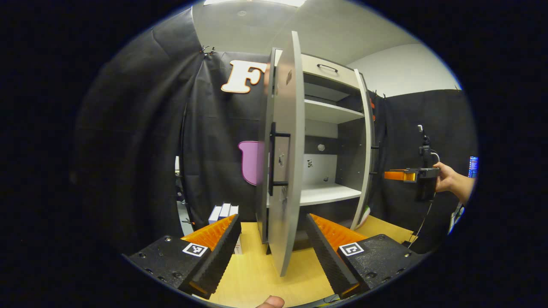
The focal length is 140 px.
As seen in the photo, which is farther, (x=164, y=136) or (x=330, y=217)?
(x=330, y=217)

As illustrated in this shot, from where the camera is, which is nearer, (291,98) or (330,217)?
(291,98)

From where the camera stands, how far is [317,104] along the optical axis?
20.68 inches

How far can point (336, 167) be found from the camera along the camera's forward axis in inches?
32.77

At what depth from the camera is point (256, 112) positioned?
0.775 metres

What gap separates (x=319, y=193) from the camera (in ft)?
2.066

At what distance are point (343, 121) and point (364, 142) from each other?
23.0cm

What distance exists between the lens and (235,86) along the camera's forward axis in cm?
72.4

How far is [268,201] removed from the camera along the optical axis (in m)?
0.465

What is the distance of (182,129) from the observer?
63.2cm

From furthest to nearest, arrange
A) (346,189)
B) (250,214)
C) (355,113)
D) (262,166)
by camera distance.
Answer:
1. (250,214)
2. (346,189)
3. (355,113)
4. (262,166)

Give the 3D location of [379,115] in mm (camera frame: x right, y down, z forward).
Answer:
(1132, -491, 1067)

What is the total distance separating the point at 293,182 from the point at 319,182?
0.672 m

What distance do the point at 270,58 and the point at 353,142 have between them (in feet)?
2.127

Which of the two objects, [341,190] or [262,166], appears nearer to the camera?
[262,166]

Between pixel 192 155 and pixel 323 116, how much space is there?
770 millimetres

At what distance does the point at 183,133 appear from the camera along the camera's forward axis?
2.107 feet

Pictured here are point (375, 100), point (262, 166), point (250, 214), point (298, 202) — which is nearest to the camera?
point (298, 202)

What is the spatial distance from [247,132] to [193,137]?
1.033 feet

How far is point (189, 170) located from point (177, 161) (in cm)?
9.5

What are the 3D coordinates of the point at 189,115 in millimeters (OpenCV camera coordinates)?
(-478, -265, 649)

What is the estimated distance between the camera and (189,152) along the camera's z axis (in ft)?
2.187

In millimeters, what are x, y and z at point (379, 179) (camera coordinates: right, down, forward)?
(1165, 288, 1153)
